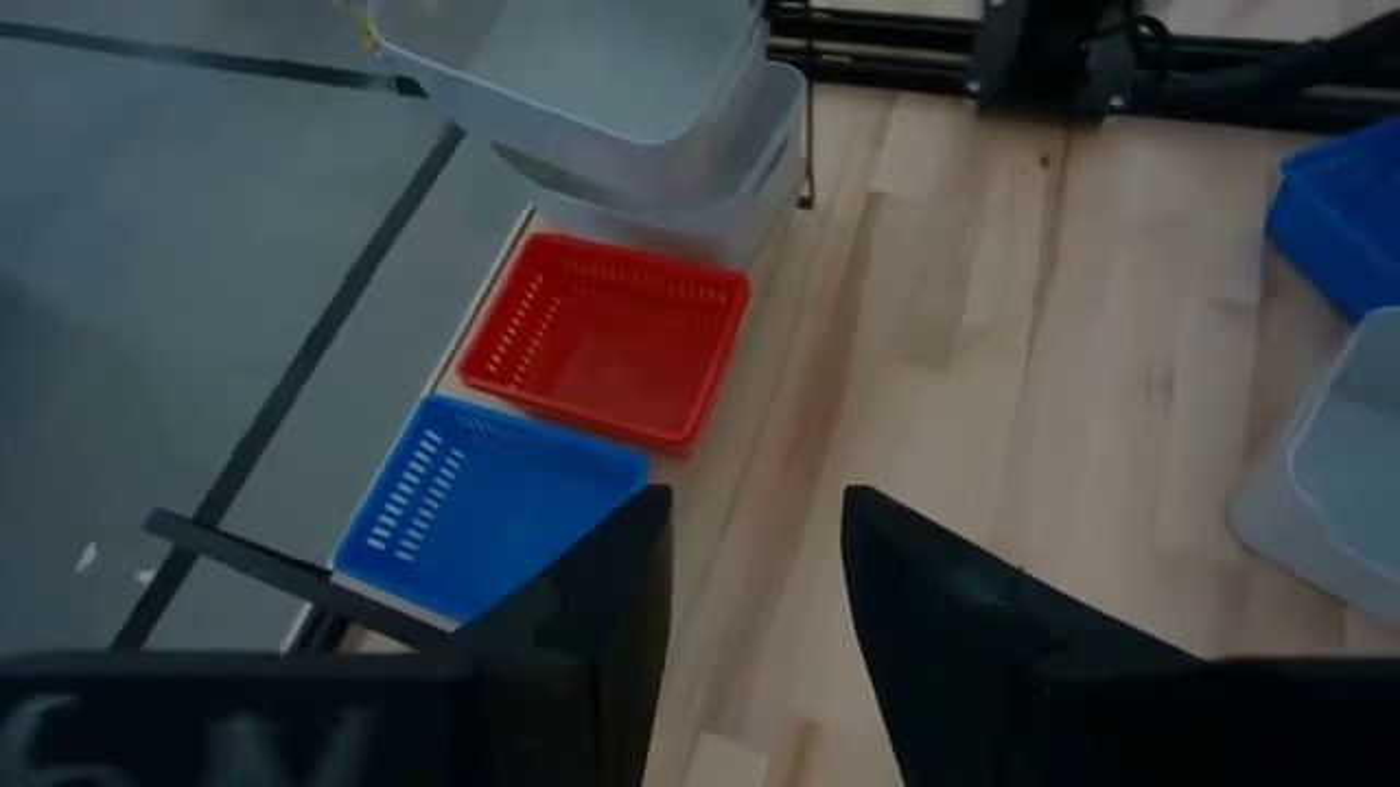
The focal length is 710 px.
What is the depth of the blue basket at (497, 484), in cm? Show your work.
Real size: about 12.2 cm
Edge pixels: (448, 618), (530, 422)
Apparent size = sqrt((530 - 448)^2 + (618 - 422)^2) = 212 px
Distance from the camera = focal length * real size / apparent size = 710 * 12.2 / 212 = 40.9 cm
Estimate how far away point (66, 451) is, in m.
1.579
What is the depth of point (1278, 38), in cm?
57.2
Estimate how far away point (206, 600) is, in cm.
136.9
